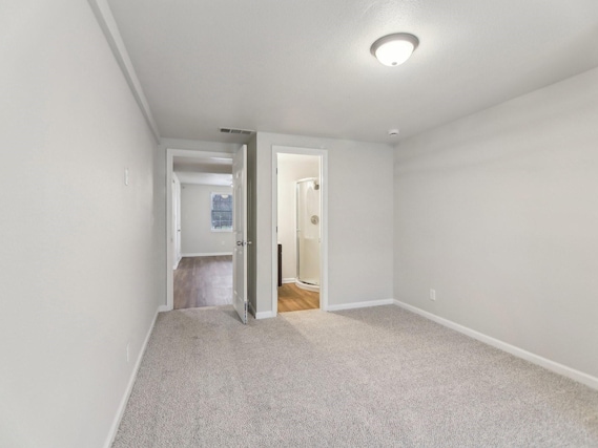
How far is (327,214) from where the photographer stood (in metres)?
3.95

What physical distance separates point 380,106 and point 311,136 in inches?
47.1

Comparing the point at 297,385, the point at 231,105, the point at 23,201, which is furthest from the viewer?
the point at 231,105

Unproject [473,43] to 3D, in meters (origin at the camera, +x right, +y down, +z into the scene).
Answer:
(1.05, -1.09, 1.82)

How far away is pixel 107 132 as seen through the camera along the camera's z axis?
169 centimetres

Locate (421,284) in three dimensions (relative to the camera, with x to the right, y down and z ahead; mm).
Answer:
(1523, 754, 3752)

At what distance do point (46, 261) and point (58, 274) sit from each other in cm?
10

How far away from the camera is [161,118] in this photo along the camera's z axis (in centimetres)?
317

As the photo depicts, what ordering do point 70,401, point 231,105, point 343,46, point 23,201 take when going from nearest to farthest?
1. point 23,201
2. point 70,401
3. point 343,46
4. point 231,105

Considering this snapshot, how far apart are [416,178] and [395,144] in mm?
662

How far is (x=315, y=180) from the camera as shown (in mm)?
5268

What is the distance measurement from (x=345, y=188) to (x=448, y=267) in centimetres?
157

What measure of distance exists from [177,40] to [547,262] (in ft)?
10.2

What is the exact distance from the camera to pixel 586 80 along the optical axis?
85.8 inches

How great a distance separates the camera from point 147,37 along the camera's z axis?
5.75 ft

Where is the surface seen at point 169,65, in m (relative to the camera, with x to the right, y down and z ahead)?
(-0.88, -1.08, 2.08)

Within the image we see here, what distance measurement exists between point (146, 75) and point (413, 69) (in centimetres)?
191

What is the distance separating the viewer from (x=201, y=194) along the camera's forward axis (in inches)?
386

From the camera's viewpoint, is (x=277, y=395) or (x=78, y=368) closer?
(x=78, y=368)

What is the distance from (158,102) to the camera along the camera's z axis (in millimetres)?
2731

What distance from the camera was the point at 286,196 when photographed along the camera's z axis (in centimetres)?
580

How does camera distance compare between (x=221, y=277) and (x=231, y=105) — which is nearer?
(x=231, y=105)
